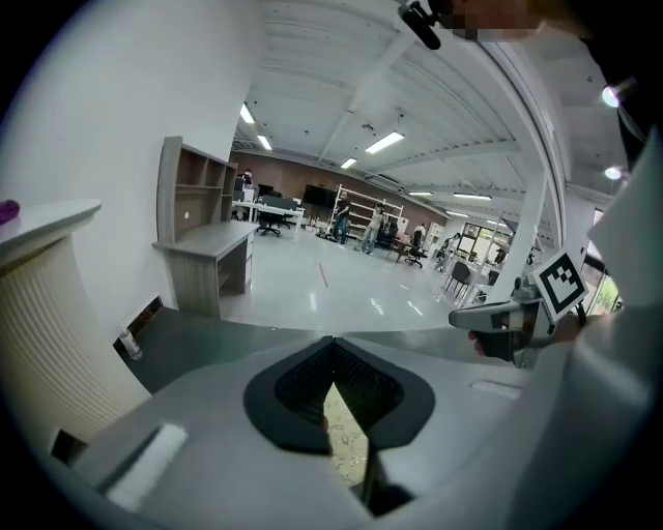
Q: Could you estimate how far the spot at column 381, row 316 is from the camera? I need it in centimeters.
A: Its depth is about 189.0 centimeters.
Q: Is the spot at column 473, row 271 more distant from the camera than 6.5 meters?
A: No.
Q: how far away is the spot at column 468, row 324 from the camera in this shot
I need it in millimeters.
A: Roughly 168 millimeters.
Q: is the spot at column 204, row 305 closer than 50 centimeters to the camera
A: No.
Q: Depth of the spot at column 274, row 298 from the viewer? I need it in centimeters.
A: That's 166.6 centimeters.
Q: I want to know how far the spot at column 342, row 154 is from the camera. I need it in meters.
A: About 4.359 meters from the camera.
